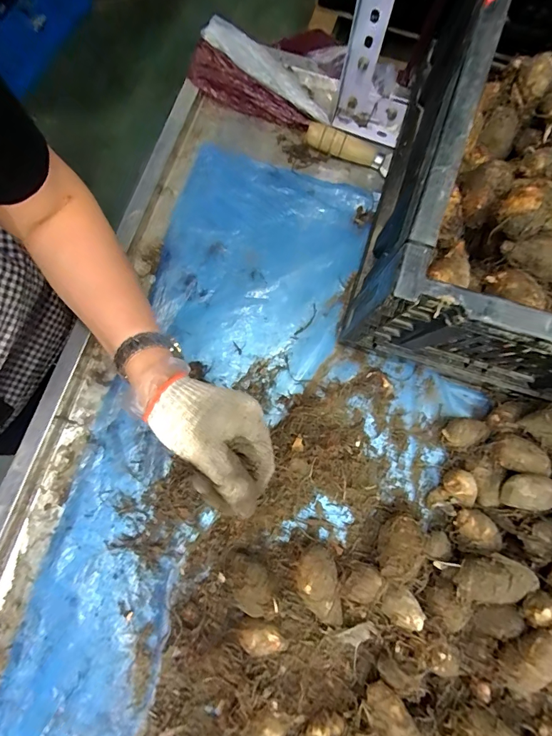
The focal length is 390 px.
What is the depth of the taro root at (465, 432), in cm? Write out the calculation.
Endpoints: (441, 433), (490, 433)
Actual span ~ 5.2 cm
Apparent span = 490 - 441 = 49 px
Depth = focal length * actual span / apparent span = 390 * 5.2 / 49 = 41.4 cm
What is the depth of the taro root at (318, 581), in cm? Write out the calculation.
Endpoints: (317, 545), (326, 625)
Actual span ~ 7.8 cm
Apparent span = sqrt((326 - 317)**2 + (625 - 545)**2) = 81 px
Depth = focal length * actual span / apparent span = 390 * 7.8 / 81 = 37.6 cm
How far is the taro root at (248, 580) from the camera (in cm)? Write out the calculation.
Endpoints: (240, 550), (256, 618)
Actual span ~ 6.7 cm
Apparent span = sqrt((256 - 240)**2 + (618 - 550)**2) = 70 px
Depth = focal length * actual span / apparent span = 390 * 6.7 / 70 = 37.3 cm
